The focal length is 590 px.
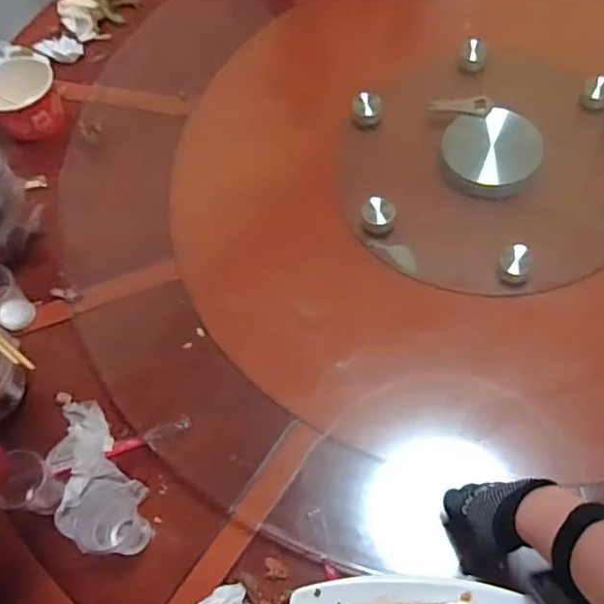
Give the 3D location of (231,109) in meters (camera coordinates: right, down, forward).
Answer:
(-0.107, -0.307, 1.118)

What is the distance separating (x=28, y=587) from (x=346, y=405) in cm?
44.7

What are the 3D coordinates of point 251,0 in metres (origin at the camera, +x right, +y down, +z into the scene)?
(-0.076, -0.527, 1.242)

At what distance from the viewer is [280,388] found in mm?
743

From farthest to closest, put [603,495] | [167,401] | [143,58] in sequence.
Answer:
[143,58] > [167,401] > [603,495]

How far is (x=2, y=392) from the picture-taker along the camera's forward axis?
0.771m

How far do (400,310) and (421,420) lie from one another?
0.458 ft

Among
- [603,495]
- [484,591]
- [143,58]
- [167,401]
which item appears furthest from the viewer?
[143,58]

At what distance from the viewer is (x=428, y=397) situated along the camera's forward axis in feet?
2.356

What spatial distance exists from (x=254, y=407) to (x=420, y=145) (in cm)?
46.7

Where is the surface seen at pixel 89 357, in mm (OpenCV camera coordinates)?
(-269, 84, 814)

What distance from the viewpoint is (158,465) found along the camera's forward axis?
72.5 cm

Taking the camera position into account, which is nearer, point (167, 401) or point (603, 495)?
point (603, 495)

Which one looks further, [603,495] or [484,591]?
[603,495]

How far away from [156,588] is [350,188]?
60.6 cm

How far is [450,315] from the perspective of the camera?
29.10 inches

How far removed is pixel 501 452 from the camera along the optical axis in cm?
67.8

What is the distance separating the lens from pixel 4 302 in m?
0.872

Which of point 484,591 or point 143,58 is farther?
point 143,58

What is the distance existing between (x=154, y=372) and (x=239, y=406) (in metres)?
0.121

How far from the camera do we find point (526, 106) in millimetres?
1003

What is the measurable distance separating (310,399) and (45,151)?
638 mm

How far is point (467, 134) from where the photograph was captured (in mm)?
914
